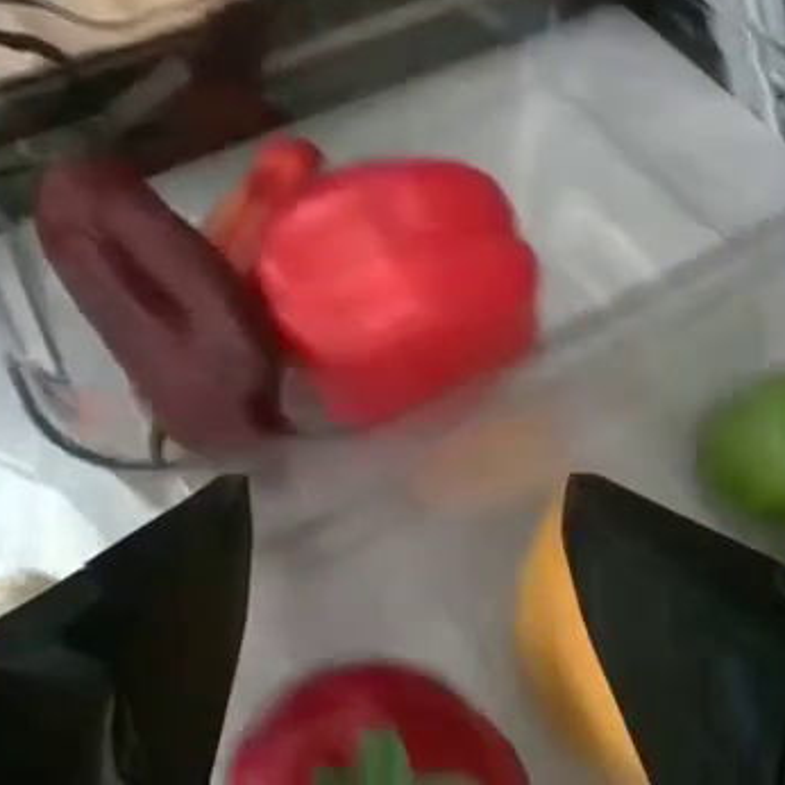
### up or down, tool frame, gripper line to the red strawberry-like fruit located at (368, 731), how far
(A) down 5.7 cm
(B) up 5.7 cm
A

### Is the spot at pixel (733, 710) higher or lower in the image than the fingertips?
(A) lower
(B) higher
A

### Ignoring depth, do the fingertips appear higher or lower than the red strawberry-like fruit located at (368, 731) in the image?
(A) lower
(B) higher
B

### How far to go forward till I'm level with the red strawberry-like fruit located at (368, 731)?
1.4 cm

